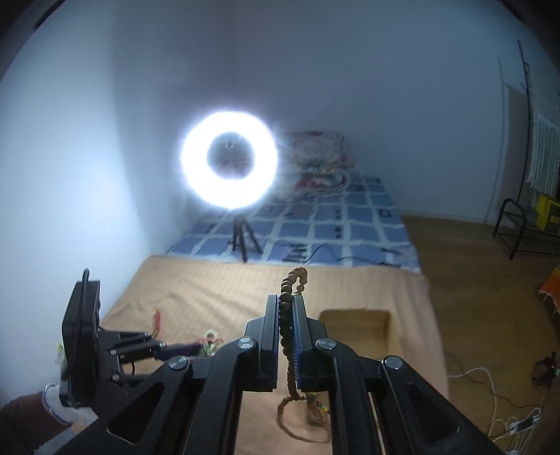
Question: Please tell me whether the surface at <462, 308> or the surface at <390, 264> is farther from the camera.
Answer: The surface at <462, 308>.

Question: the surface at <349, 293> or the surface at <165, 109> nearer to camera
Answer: The surface at <349, 293>.

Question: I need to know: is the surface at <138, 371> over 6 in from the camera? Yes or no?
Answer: Yes.

